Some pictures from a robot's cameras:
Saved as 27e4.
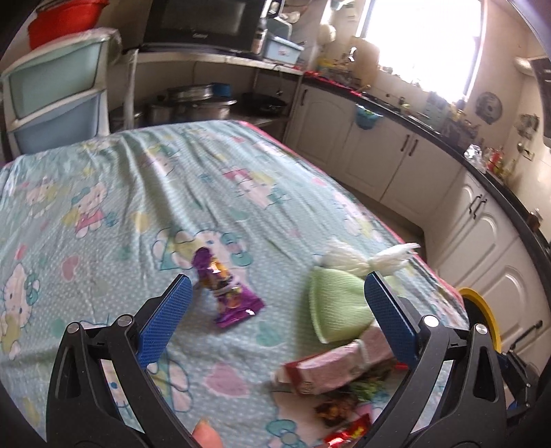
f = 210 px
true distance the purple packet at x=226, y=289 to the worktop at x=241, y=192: 186 mm
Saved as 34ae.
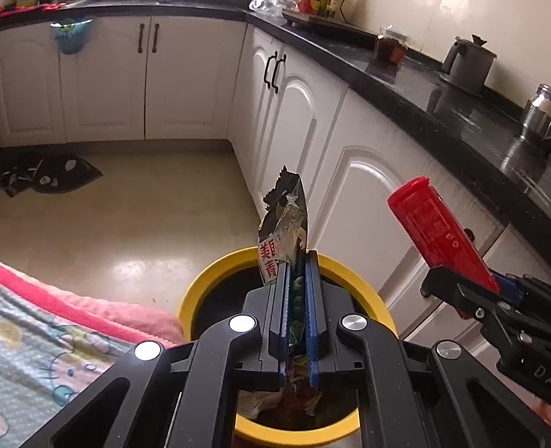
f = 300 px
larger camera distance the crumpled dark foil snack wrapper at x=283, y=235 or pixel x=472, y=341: pixel x=472, y=341
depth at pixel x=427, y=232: 157 mm
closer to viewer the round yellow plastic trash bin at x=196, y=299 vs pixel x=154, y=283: the round yellow plastic trash bin at x=196, y=299
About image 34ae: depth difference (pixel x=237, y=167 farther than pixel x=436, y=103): 1057 mm
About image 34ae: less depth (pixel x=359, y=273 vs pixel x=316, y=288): pixel x=316, y=288
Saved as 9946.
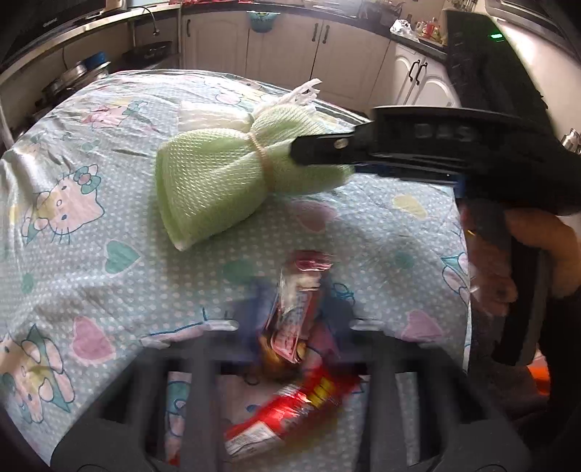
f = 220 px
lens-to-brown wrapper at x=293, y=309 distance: 108 mm
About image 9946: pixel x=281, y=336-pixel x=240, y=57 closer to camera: pixel x=281, y=336
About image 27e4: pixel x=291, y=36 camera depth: 1220 mm
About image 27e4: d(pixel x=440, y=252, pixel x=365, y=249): 1045 mm
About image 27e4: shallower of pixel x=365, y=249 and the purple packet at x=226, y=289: the purple packet at x=226, y=289
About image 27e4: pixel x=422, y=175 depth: 1166 mm
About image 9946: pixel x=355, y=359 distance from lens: 72 mm
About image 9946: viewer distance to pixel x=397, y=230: 167 mm
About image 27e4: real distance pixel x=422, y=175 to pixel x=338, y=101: 754 mm
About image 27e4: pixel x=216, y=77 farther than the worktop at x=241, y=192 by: 741 mm
